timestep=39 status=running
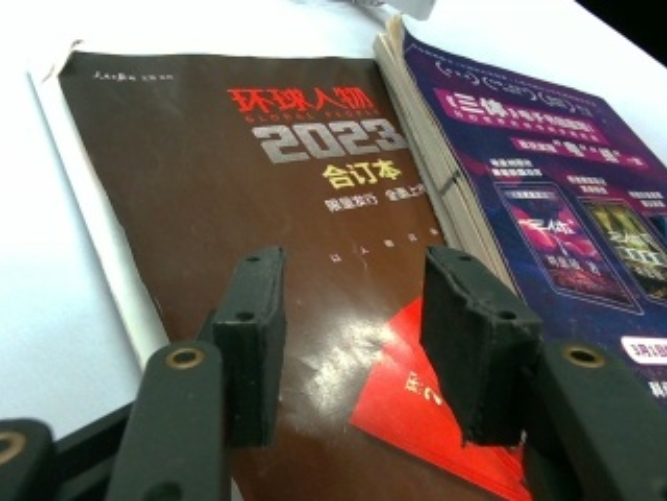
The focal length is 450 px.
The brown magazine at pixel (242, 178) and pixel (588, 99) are 26.9 cm apart.
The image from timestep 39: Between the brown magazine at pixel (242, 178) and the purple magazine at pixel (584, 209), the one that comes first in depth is the brown magazine.
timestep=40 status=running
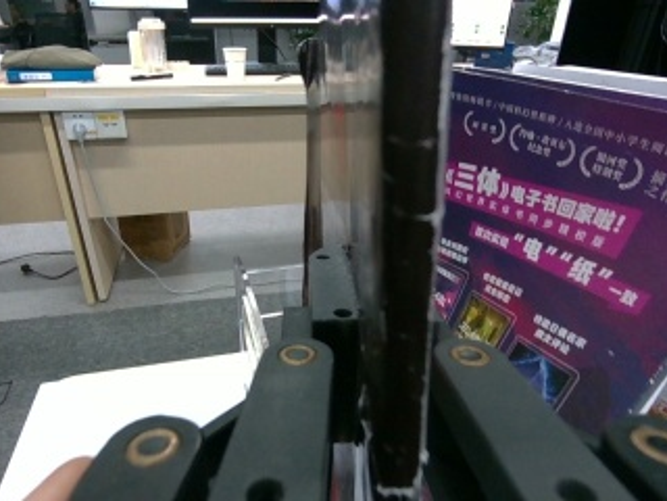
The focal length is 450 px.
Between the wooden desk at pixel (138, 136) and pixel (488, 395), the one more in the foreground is pixel (488, 395).
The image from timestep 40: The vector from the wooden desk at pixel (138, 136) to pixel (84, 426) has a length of 121.0 cm.
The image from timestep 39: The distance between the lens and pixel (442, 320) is 9.2 cm.
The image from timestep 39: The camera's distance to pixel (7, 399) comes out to 10.1 cm.
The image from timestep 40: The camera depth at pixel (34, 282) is 170.1 cm.
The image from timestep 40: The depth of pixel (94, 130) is 133.3 cm.
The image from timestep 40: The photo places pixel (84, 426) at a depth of 34.7 cm.
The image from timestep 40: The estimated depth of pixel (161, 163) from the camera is 143.2 cm.
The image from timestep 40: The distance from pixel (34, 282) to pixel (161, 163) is 77.7 cm.
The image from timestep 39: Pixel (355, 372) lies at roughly 13.5 cm from the camera.
